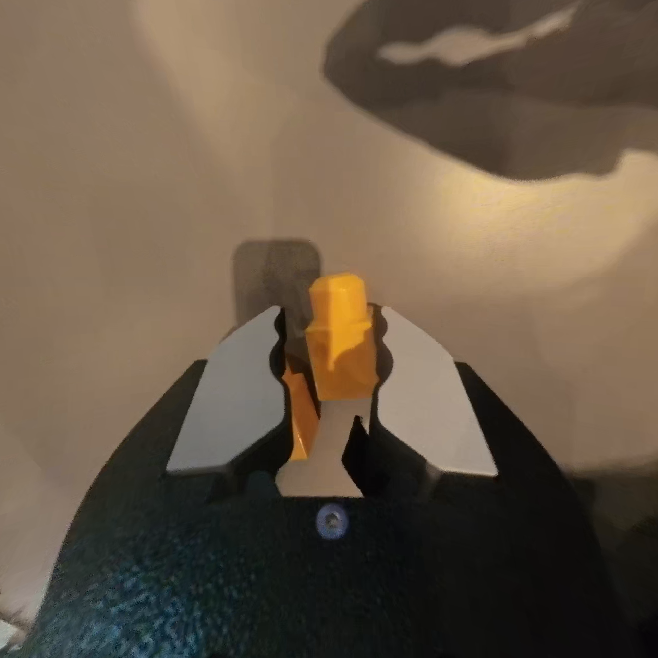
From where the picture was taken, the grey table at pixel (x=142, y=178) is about 5.8 inches away.
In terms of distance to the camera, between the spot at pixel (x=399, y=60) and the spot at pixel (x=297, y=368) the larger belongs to the spot at pixel (x=297, y=368).
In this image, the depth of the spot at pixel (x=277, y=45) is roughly 4.7 inches.
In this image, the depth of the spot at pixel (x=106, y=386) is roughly 8.0 inches.
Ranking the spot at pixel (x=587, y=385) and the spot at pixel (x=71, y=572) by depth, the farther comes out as the spot at pixel (x=587, y=385).
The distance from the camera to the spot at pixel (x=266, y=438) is 2.7 inches.
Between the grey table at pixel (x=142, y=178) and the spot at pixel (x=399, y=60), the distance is 5.4 inches.
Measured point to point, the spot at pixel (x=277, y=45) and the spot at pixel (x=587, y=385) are 8.7 inches apart.
